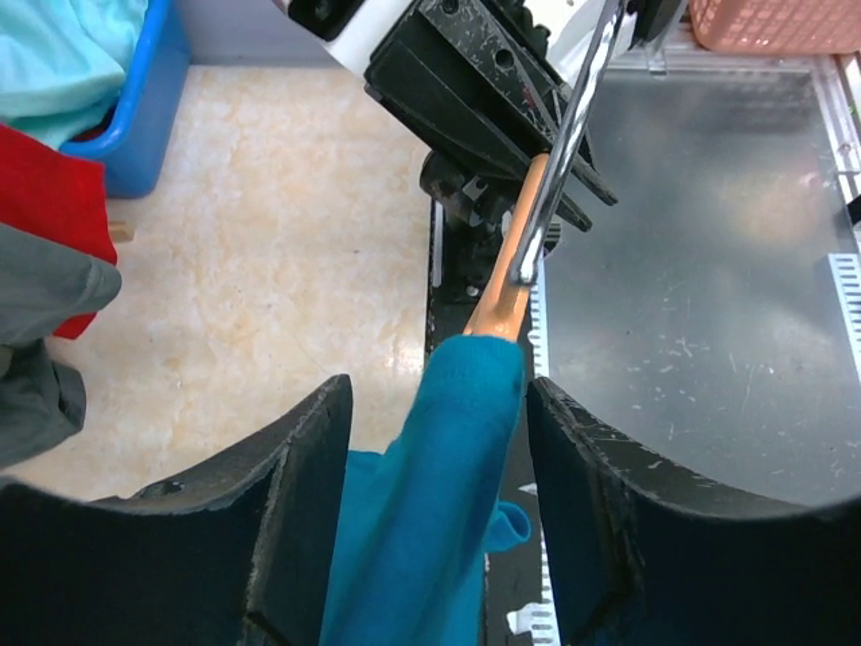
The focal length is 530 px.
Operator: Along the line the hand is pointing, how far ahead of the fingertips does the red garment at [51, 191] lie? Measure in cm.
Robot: The red garment at [51, 191] is 22.2 centimetres ahead.
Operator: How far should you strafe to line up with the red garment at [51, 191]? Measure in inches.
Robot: Something like 10.8 inches left.
